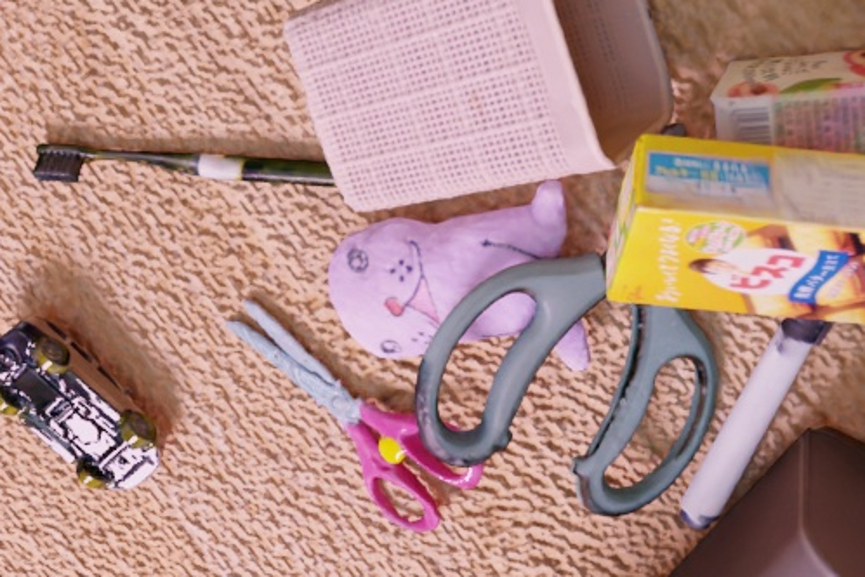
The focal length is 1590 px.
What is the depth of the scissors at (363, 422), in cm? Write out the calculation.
Edges: (244, 305), (477, 484)
True size across the view ≈ 13.0 cm
Size in pixels = √((477 − 244)² + (484 − 305)²) = 294 px
Distance from the camera = focal length × true size ÷ size in pixels = 1590 × 13.0 ÷ 294 = 70.3 cm
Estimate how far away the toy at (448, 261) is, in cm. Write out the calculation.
Edges: (344, 328), (583, 328)
True size across the view ≈ 9.8 cm
Size in pixels = 583 − 344 = 239 px
Distance from the camera = focal length × true size ÷ size in pixels = 1590 × 9.8 ÷ 239 = 65.2 cm
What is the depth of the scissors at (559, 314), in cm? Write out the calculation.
Edges: (415, 383), (721, 383)
True size across the view ≈ 12.1 cm
Size in pixels = 721 − 415 = 306 px
Distance from the camera = focal length × true size ÷ size in pixels = 1590 × 12.1 ÷ 306 = 62.9 cm
